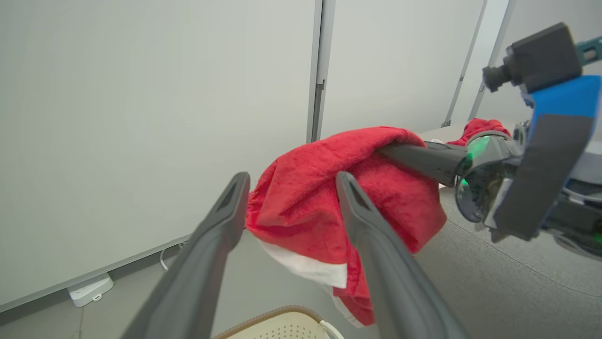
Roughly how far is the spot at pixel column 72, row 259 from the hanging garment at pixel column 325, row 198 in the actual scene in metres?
It's about 0.706 metres.
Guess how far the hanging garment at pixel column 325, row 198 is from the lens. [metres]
I'd estimate 0.167 metres.
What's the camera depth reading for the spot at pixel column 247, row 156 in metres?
Close to 0.709 metres.
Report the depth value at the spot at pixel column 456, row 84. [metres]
The camera is 1.304 metres from the spot at pixel column 456, row 84.
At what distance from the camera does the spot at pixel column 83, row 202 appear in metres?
It's 0.498 metres away.
